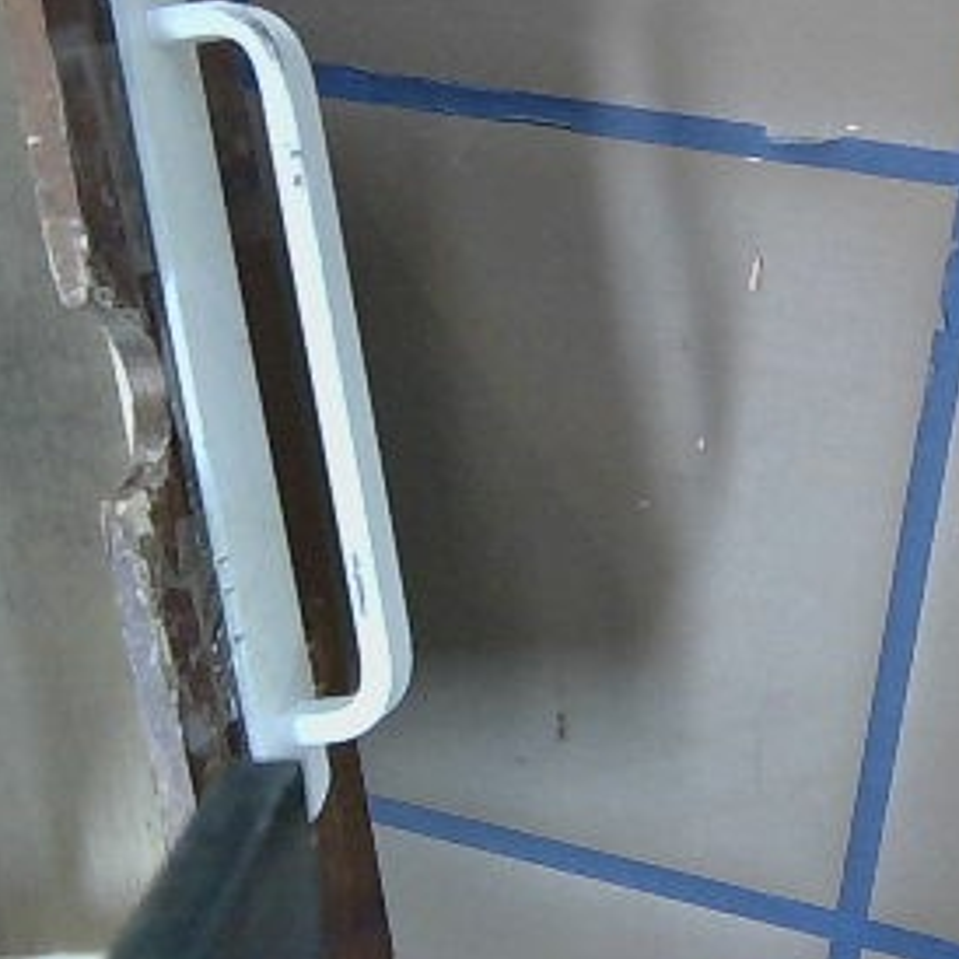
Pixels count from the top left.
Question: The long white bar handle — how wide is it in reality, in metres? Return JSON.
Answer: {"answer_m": 0.039}

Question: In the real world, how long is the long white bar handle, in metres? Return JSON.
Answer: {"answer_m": 0.161}

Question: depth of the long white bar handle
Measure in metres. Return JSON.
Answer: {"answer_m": 0.345}

